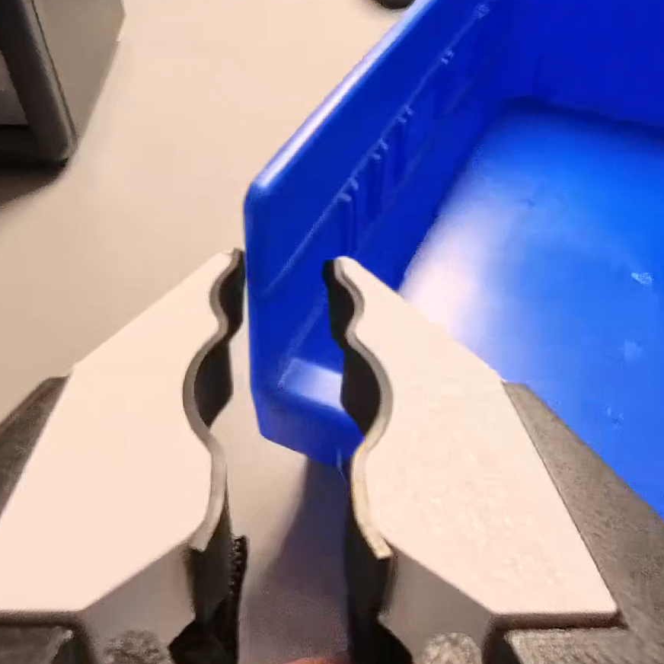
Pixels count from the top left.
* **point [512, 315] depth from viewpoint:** 0.25 m
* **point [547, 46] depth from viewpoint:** 0.33 m
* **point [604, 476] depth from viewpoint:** 0.08 m
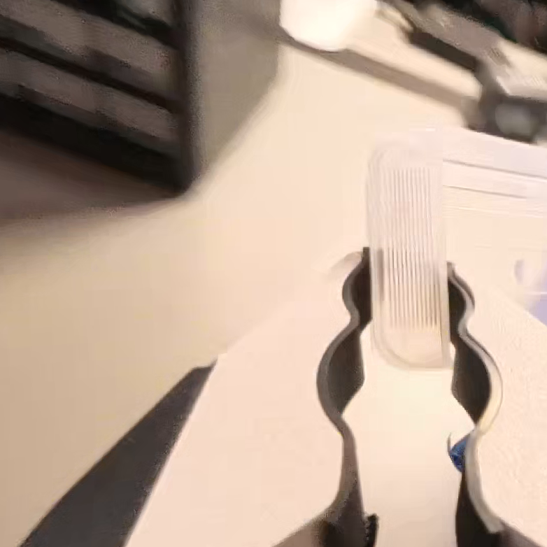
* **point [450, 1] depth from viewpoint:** 1.98 m
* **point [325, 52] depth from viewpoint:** 0.61 m
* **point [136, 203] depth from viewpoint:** 0.44 m
